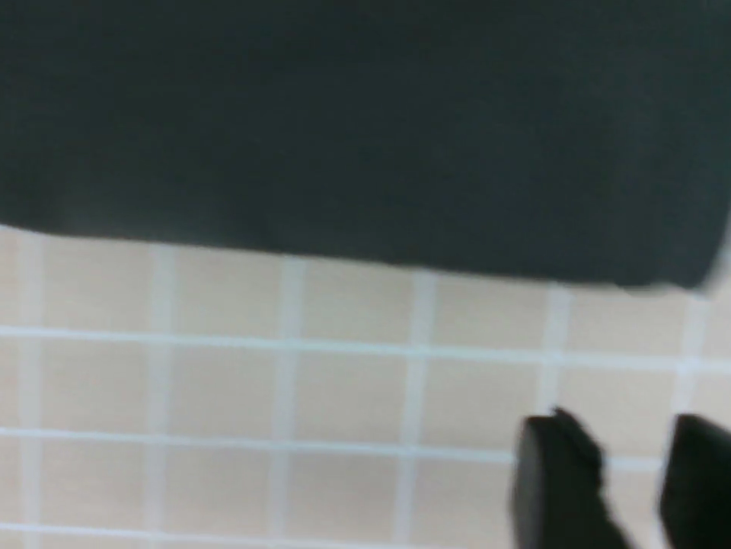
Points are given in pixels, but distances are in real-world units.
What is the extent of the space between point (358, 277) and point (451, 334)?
0.039m

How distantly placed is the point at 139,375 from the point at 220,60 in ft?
0.378

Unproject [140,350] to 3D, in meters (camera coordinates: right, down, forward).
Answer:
(-0.082, 0.027, 0.248)

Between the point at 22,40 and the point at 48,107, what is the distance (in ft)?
0.077

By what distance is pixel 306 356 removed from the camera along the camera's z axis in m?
0.250

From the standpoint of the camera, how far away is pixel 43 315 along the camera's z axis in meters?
0.245

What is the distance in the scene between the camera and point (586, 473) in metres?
0.099

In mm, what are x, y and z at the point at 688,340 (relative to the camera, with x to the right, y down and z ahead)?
(115, 24, 251)

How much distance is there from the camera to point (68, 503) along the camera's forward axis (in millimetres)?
257

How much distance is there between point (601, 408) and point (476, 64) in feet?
0.428

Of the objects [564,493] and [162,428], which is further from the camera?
[162,428]

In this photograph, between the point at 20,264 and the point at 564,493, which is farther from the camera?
the point at 20,264

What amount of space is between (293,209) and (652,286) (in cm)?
12.9

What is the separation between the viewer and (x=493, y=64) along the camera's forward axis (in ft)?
0.768

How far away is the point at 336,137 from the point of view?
0.778ft

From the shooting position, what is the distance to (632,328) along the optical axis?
0.250 meters

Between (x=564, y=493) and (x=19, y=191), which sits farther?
(x=19, y=191)

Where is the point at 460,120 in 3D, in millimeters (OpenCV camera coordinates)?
(32, -52, 237)

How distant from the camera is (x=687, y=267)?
9.63 inches

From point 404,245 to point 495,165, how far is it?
42 mm

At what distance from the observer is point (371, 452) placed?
0.256 meters
